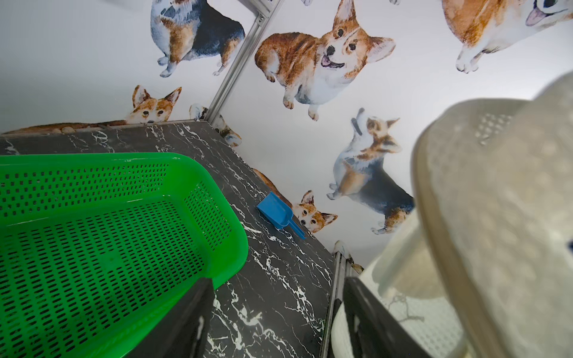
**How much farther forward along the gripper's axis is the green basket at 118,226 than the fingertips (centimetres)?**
22.0 centimetres

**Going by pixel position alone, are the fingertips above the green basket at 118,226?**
No

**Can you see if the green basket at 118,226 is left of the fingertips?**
Yes

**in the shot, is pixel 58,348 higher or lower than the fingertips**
Lower

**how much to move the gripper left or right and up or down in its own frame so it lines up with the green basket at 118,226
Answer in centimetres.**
Left: 29.1 centimetres, then down: 15.2 centimetres

